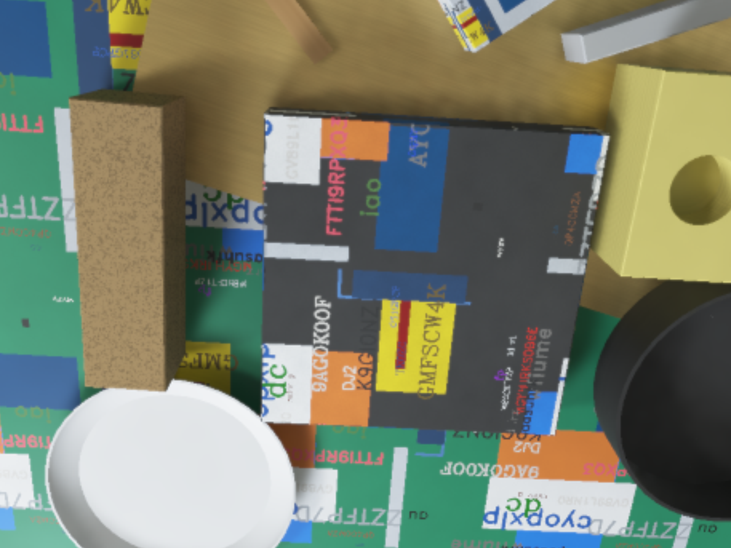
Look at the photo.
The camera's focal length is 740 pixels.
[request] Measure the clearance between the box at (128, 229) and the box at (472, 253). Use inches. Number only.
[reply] 1.6
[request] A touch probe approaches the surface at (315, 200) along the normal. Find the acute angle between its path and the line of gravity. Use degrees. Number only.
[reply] 0
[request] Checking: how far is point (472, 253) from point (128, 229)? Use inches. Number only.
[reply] 6.5
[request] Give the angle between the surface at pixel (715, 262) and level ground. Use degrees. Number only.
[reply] 0
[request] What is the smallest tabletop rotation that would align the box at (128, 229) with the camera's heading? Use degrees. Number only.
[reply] 8
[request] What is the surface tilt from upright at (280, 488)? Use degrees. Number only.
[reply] 55
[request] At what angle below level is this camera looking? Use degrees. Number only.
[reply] 72
